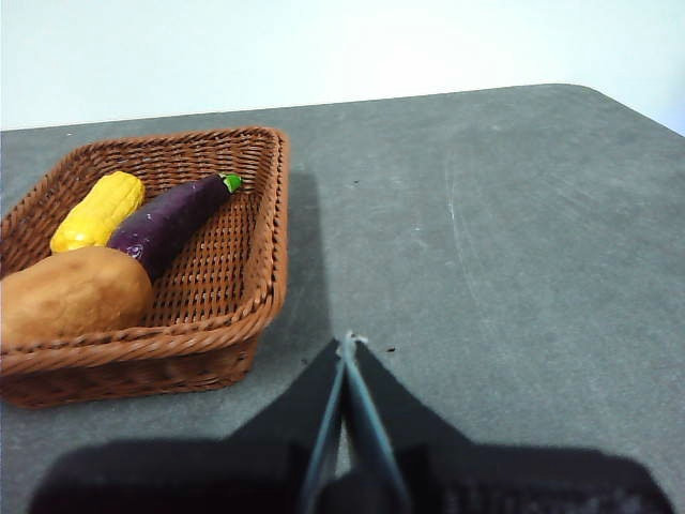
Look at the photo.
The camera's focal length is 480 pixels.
The camera depth at point column 71, row 118 is 27.3in.
Taking depth into account, point column 535, row 254 and point column 337, row 322 are 6.4in apart.
Of the pair point column 386, row 268 and point column 346, row 96, the one farther out is point column 346, row 96.
Depth-wise, point column 535, row 254 exceeds point column 337, row 322 by 2.0in.
Going straight from point column 71, row 118 to point column 346, row 96 covers 15.5in.
The camera sees point column 602, row 231 at a depth of 15.2in.
Relative to the camera, point column 92, row 79 sits at a depth of 26.2in.
